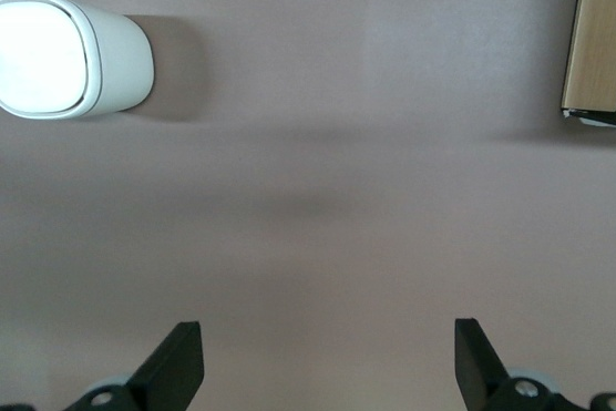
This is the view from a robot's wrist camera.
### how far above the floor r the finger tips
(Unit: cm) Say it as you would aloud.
forty-three centimetres

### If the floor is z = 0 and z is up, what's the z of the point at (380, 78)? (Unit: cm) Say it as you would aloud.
zero centimetres

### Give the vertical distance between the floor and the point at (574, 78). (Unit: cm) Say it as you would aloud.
two centimetres

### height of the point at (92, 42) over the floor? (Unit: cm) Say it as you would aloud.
thirteen centimetres

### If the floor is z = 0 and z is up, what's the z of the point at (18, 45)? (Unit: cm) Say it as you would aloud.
fourteen centimetres

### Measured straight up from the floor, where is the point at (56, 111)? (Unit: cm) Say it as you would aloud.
fourteen centimetres

